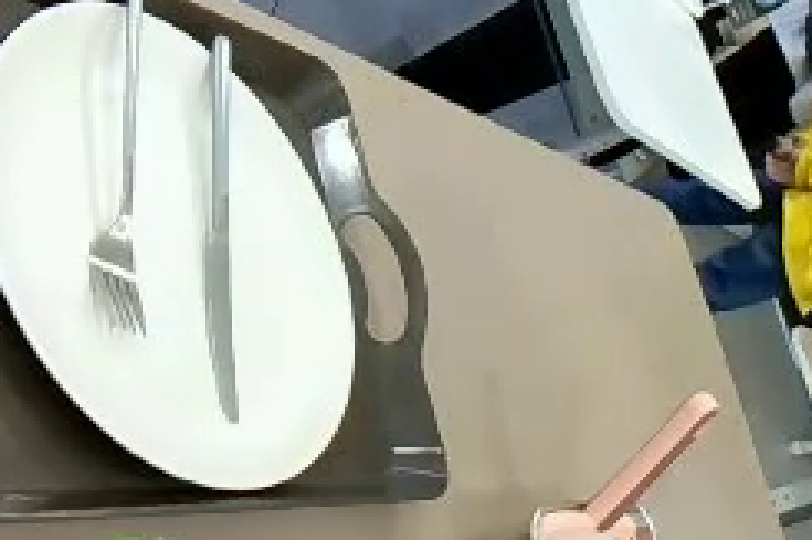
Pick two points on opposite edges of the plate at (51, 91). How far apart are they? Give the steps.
Real size ≈ 25.1 cm
Edges: (44, 11), (279, 483)
Size in pixels = √((279 - 44)² + (483 - 11)²) = 527 px
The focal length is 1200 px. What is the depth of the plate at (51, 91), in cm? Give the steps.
Depth = focal length × real size / size in pixels = 1200 × 25.1 / 527 = 57.2 cm
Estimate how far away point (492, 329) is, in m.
0.861
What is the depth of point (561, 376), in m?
0.930
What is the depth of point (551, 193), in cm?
106.6
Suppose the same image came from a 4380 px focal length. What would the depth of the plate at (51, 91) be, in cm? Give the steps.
Depth = focal length × real size / size in pixels = 4380 × 25.1 / 527 = 208.6 cm
